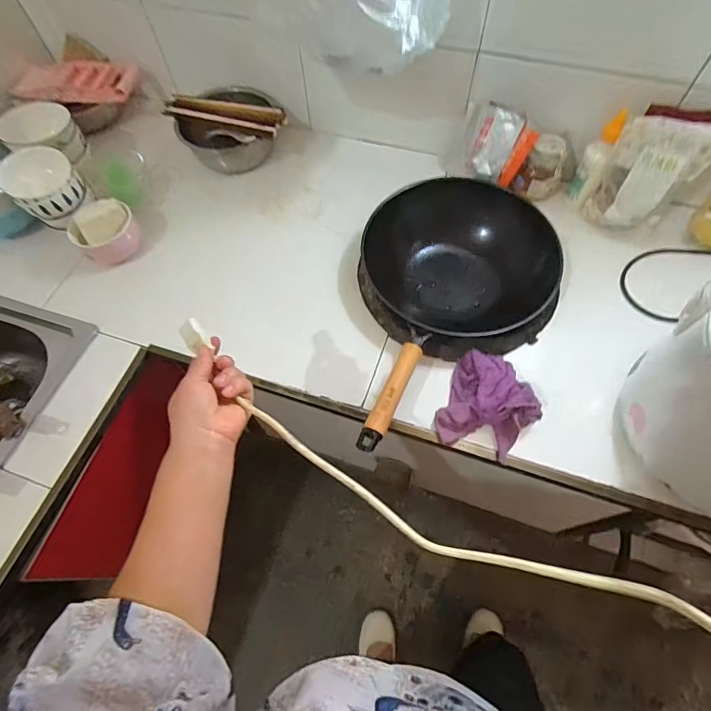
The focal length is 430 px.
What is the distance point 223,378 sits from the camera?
17.45 inches

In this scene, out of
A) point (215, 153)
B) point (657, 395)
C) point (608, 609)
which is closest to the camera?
point (657, 395)

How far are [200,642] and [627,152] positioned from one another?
870mm

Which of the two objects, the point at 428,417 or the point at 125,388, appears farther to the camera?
the point at 125,388

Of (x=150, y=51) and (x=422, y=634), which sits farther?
(x=422, y=634)

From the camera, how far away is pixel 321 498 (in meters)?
1.354

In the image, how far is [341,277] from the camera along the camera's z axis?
0.784m

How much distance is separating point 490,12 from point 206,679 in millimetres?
921

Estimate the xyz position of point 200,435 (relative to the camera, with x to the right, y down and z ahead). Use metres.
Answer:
(-0.143, 0.074, 0.397)

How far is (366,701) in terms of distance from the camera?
28.0 centimetres

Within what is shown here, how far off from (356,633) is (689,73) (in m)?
1.429

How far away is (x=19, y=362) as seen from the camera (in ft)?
2.965

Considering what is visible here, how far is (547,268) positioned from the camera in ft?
2.315

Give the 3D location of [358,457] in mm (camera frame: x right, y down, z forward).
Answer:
(7, 261, 1101)

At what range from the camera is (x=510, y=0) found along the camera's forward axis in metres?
0.668

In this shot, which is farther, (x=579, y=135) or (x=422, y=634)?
(x=422, y=634)

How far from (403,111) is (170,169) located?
1.651ft

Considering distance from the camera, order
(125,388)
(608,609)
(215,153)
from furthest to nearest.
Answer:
(608,609) → (215,153) → (125,388)

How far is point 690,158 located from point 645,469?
48.4 centimetres

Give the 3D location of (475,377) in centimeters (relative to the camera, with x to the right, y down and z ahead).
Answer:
(18.1, 3.3, 65.0)

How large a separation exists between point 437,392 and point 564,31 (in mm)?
612

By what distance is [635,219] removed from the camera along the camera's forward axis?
76.5 cm

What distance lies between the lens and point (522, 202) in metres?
0.700
